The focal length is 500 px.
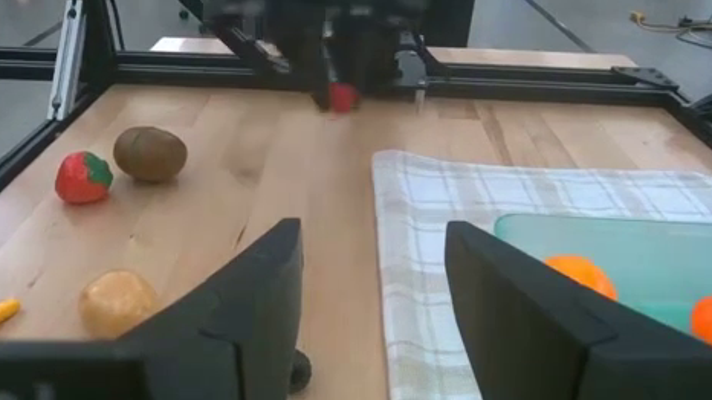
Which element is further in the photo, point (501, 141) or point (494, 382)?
point (501, 141)

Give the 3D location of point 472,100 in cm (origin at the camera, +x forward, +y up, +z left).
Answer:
(62.8, 12.7, -14.6)

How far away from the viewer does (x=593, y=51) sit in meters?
3.25

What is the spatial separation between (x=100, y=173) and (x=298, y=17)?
0.700ft

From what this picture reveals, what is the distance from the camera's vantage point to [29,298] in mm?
333

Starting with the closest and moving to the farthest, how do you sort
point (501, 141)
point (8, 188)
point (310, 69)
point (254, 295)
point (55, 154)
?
point (254, 295), point (310, 69), point (8, 188), point (55, 154), point (501, 141)

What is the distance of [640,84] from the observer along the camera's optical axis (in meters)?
0.65

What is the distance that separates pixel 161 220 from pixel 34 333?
12.6 cm

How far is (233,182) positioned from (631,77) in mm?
540

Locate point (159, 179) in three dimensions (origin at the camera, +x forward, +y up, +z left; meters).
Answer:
(0.442, 0.019, 0.180)

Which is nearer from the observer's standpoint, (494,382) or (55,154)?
(494,382)

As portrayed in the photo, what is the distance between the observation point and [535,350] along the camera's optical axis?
7.4 cm

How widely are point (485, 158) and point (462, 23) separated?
6.612 feet

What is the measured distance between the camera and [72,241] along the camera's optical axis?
37.9 cm

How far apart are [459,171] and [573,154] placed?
14.0 cm

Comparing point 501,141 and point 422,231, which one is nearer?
point 422,231

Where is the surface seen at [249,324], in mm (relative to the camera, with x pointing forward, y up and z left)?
(67, -17, 15)

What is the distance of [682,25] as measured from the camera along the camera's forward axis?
145.93 inches

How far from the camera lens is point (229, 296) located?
71 millimetres

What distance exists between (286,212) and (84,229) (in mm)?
166

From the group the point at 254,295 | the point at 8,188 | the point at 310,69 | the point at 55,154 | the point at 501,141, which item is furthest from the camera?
the point at 501,141

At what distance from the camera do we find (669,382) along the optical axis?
0.167 feet

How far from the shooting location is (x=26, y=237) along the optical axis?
38.0 centimetres
